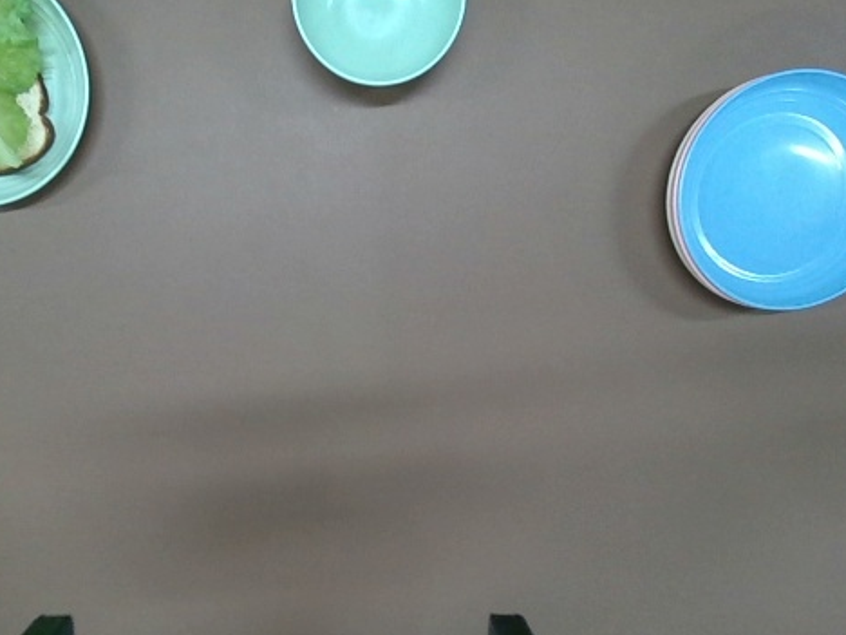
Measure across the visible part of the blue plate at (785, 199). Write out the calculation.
Actual size ≈ 19.6 cm
Edge pixels: (784, 73), (784, 308)
Size in the image = 308 − 73 = 235 px
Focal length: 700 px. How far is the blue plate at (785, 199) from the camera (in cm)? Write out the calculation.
Distance from the camera = focal length × actual size / size in the image = 700 × 19.6 / 235 = 58.4 cm
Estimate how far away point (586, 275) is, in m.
0.624
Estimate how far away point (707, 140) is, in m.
0.587
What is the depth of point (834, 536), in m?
0.675
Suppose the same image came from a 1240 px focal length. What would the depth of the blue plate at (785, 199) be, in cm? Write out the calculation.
Distance from the camera = focal length × actual size / size in the image = 1240 × 19.6 / 235 = 103.4 cm
